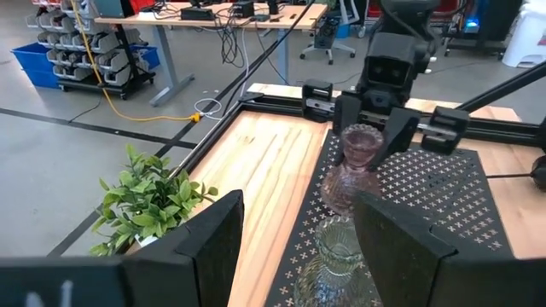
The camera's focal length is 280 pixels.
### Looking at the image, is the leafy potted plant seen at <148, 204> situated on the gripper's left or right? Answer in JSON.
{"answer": "left"}

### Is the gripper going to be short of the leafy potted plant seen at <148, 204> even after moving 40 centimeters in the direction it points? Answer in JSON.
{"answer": false}

